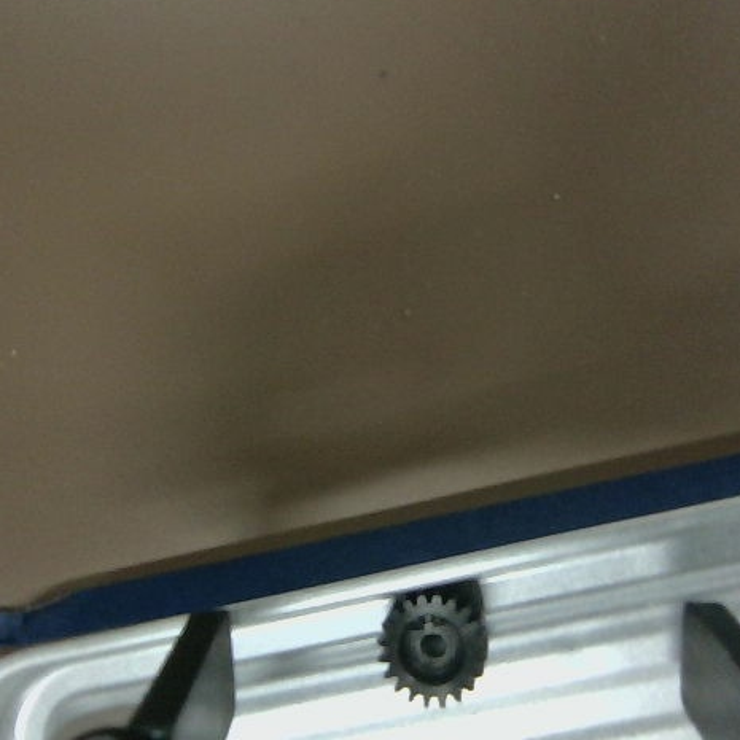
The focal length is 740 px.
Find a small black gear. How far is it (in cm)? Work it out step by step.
Pixel: (435, 637)
Endpoints: (382, 650), (486, 650)
Size in the image = 486 - 382 = 104 px
Actual size ≈ 2.0 cm
Distance = focal length × actual size / size in the image = 740 × 2.0 / 104 = 14.2 cm
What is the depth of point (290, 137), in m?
0.16
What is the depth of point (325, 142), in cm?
16.0
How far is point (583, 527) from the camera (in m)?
0.15
